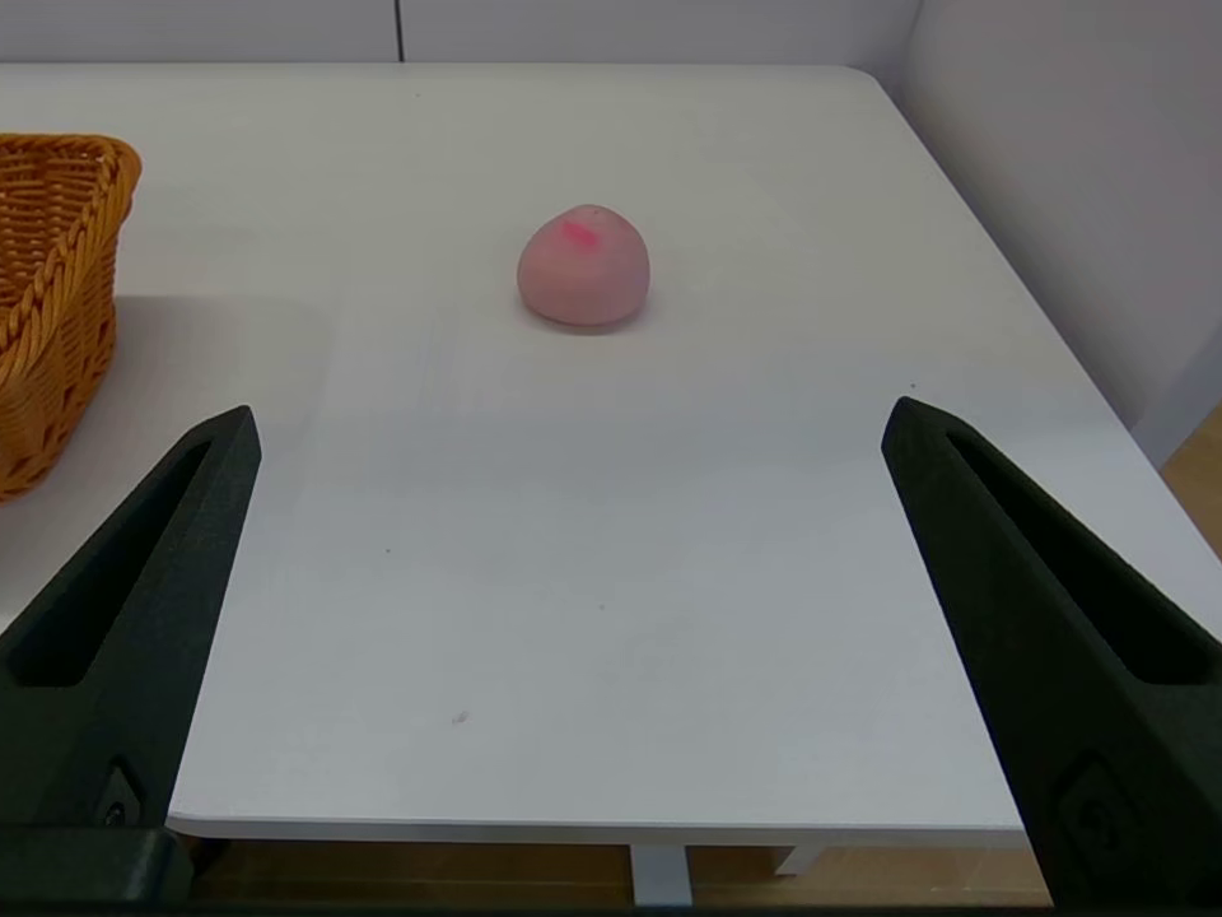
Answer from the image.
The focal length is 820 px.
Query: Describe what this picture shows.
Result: A rounded pink object sits on a white table between two dark gripper fingers, with part of a brown woven basket at the left edge.
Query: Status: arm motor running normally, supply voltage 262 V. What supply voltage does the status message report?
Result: 262 V
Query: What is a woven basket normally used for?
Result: It is used for holding or carrying things.
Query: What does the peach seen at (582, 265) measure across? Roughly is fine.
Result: 6 centimeters
